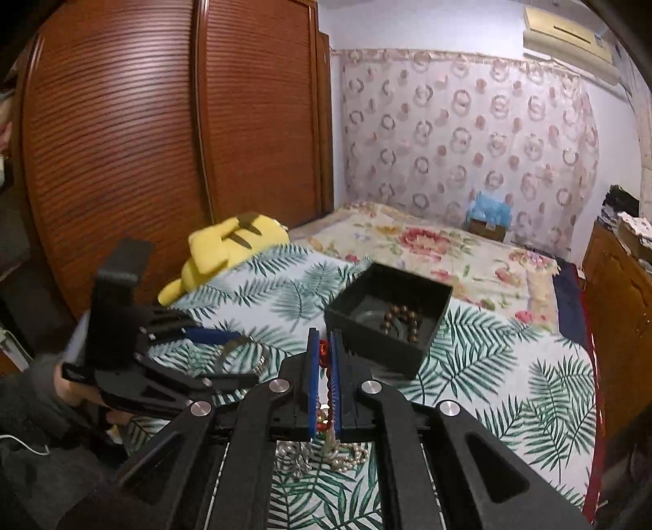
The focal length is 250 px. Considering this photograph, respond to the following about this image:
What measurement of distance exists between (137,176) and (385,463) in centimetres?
96.6

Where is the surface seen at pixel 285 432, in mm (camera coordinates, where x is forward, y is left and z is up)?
(65, 12, -48)

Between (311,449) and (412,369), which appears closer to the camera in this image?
(311,449)

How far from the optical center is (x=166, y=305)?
72.8 centimetres

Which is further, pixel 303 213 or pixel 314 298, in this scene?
pixel 303 213

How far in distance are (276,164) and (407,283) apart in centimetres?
100.9

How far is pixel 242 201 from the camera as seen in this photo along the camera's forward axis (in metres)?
1.029

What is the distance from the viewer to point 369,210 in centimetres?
145.2

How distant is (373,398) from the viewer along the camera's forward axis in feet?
0.238

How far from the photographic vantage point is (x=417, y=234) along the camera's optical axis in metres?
1.248

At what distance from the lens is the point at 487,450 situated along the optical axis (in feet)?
0.147

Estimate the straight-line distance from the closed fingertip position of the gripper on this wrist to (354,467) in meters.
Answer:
0.153

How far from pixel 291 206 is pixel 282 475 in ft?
4.129

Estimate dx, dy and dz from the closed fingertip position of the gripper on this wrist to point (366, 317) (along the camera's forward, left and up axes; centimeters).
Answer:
(22.1, -5.7, -2.4)

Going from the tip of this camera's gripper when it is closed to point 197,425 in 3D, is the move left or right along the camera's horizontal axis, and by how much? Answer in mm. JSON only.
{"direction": "left", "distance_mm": 39}

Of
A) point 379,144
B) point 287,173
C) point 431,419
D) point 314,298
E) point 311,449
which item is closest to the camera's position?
point 431,419

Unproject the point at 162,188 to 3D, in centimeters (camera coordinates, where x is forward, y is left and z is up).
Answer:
(73.9, 59.2, 31.4)

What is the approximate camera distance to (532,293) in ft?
2.579

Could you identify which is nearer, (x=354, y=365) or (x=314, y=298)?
(x=354, y=365)

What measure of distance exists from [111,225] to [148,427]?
750 mm

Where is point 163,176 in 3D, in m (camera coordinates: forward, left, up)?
(0.723, 0.586, 0.358)

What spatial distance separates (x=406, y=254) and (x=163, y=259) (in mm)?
1021

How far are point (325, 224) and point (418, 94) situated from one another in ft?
4.789

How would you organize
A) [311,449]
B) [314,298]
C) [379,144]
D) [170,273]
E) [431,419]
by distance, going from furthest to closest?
[379,144] > [170,273] > [314,298] > [311,449] > [431,419]

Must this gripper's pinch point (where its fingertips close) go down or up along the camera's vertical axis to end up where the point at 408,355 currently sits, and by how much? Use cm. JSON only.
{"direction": "down", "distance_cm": 4.8}

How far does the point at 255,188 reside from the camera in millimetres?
1066

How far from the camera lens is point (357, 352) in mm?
299
